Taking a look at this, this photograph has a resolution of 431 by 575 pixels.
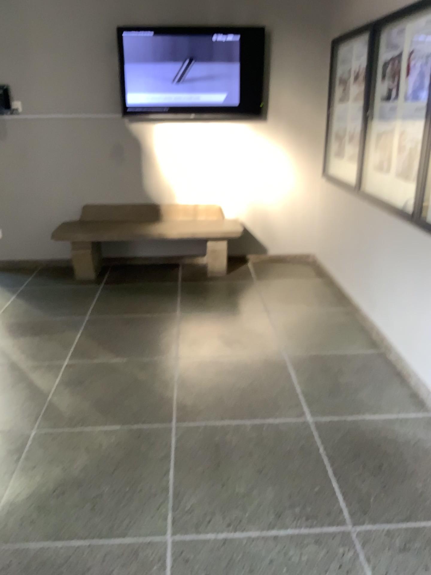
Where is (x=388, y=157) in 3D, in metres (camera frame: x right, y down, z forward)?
(1.07, -0.80, 3.00)

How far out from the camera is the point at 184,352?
3.15 metres

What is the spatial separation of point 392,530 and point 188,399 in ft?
3.92

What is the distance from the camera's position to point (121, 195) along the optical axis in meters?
4.66

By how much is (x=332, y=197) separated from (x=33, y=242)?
9.39 ft

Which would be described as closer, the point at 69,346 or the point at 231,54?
the point at 69,346

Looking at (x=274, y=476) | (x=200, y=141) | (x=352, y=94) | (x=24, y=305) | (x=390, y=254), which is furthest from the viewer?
(x=200, y=141)

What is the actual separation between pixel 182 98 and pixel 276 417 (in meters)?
3.03

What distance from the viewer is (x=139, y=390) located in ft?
8.98

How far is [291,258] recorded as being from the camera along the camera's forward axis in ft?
16.3

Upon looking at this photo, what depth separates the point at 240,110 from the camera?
14.3ft

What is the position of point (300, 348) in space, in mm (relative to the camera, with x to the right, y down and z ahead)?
(557, 411, 3189)

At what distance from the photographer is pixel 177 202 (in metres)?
4.71

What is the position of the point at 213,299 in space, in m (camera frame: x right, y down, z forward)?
(-0.03, 0.11, 4.00)

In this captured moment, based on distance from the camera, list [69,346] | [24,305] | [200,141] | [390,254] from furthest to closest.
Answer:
[200,141] → [24,305] → [69,346] → [390,254]

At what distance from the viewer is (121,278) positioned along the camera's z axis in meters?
4.48

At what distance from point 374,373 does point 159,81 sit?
3.04 metres

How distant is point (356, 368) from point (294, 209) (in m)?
2.24

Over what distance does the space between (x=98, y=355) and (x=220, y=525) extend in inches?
61.5

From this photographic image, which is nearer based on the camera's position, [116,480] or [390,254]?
[116,480]

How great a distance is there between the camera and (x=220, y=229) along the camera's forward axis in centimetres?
442

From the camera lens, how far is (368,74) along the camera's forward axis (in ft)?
10.6

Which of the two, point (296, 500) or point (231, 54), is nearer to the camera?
point (296, 500)
